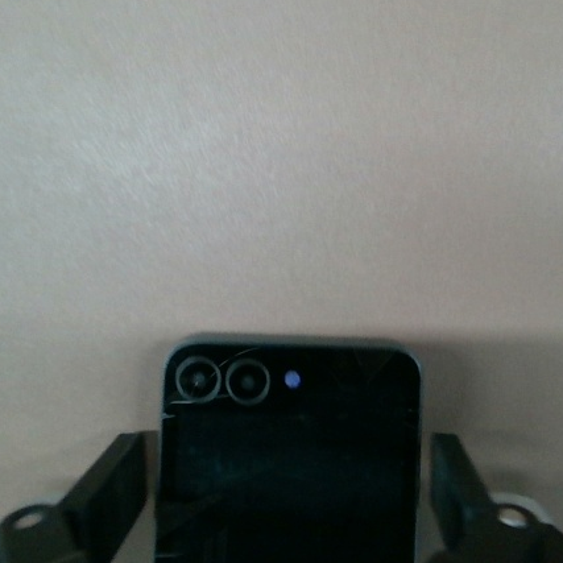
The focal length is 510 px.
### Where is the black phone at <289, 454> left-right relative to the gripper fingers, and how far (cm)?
right: 0.2

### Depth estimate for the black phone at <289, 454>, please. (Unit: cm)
13.9

